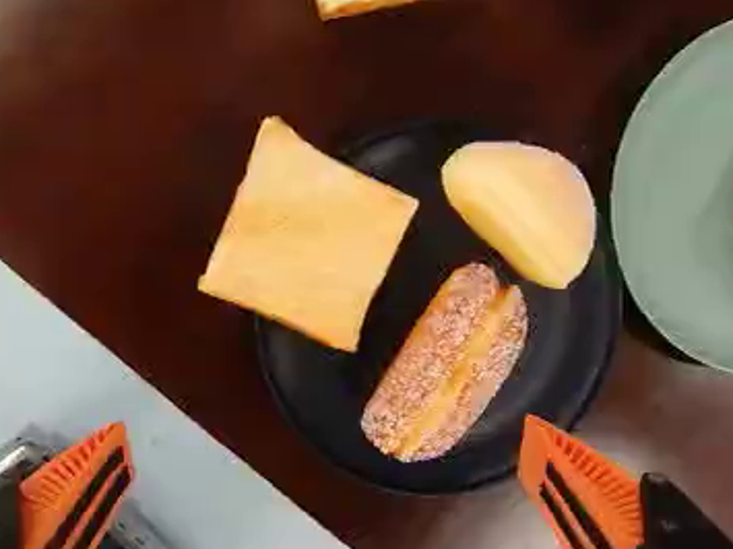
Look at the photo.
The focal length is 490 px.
> From the point of view of a person staring straight into this camera, is the pale bun toward their right or left?
(A) left
(B) right
A
> Rotating the image by a full turn, which half holds the pale bun, left or right?
(A) left
(B) right
B
> Which way should the camera pan to push the green plate at (x=678, y=285) out of the frame as quickly as possible: right or left?
(A) left
(B) right
A
> To group a napkin with the green plate at (x=678, y=285), which side of the photo, left or right, should it be placed on?
(A) right
(B) left
A
